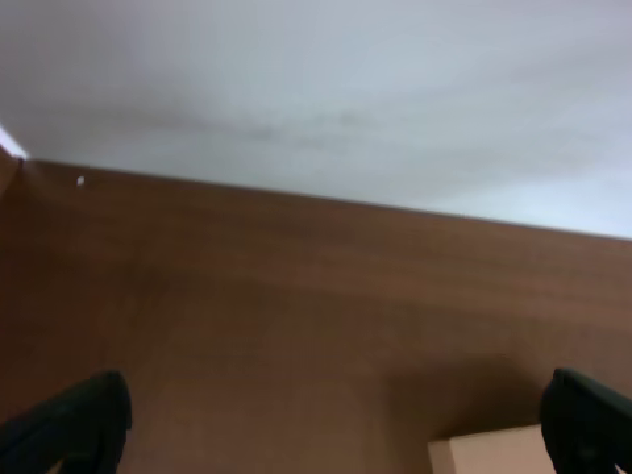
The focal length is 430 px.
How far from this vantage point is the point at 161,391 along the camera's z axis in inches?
21.02

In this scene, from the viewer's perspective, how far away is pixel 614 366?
53.7 cm

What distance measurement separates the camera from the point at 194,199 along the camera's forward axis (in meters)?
0.669

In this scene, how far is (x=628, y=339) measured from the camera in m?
0.554

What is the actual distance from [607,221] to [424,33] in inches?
16.65

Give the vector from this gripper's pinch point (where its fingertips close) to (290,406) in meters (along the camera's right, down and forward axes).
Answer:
(-0.036, 0.172, 0.428)

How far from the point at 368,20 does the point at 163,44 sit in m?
0.221

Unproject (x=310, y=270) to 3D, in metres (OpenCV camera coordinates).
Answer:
(-0.007, 0.048, 0.609)

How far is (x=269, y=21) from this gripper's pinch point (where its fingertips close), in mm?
407

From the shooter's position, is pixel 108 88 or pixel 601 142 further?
pixel 108 88

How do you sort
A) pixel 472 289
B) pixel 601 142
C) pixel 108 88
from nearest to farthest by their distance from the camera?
pixel 601 142 → pixel 108 88 → pixel 472 289

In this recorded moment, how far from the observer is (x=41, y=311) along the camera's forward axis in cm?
58.7

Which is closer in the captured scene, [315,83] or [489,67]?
[489,67]

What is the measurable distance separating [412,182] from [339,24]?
258 millimetres

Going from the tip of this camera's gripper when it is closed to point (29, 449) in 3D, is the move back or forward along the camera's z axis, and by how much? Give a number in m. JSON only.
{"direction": "back", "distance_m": 0.027}

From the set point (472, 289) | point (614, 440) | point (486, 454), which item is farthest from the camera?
point (472, 289)

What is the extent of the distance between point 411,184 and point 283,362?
30.0cm

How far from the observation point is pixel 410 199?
636 mm

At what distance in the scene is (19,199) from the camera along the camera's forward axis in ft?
2.204

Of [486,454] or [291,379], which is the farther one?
[291,379]

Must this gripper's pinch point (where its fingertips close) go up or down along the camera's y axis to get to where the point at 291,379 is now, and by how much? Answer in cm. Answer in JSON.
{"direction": "down", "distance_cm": 14.5}

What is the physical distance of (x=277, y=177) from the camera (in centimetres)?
64.2

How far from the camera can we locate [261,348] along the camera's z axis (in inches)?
21.94

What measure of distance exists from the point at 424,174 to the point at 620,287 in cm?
33.5

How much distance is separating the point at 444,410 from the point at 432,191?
0.295 m

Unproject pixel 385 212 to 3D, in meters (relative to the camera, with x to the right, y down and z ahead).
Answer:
(0.107, -0.037, 0.654)

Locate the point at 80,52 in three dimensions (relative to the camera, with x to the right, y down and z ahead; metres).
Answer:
(-0.263, -0.208, 0.495)
